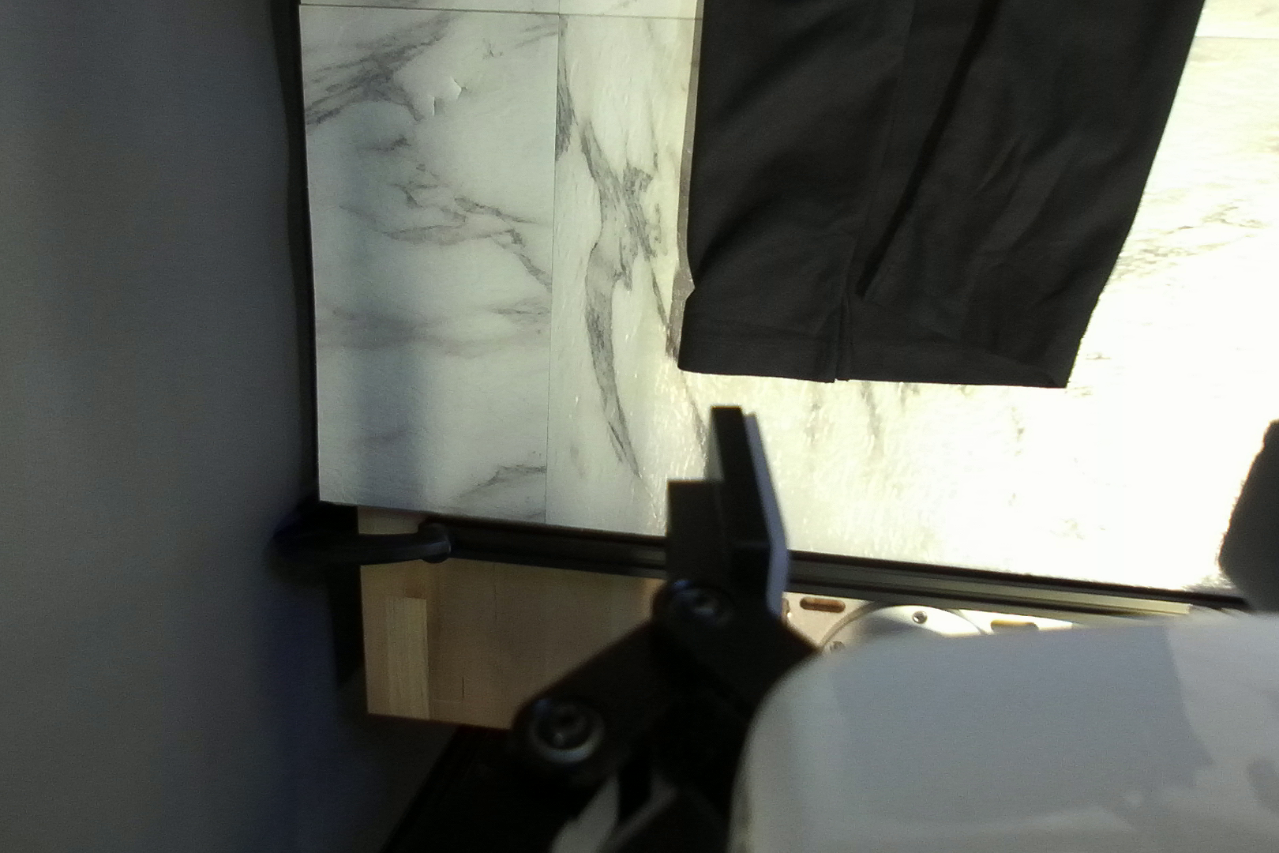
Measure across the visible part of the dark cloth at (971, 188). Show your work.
Actual span: about 24.3 cm
Edge pixels: (691, 182), (1141, 193)
Apparent span = sqrt((1141 - 691)^2 + (193 - 182)^2) = 450 px
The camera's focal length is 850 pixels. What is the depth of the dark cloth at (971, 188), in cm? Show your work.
Depth = focal length * actual span / apparent span = 850 * 24.3 / 450 = 45.9 cm
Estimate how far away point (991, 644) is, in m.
0.076
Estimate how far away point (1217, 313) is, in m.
0.476
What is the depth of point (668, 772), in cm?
10.2
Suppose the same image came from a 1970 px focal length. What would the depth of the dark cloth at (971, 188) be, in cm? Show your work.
Depth = focal length * actual span / apparent span = 1970 * 24.3 / 450 = 106.4 cm
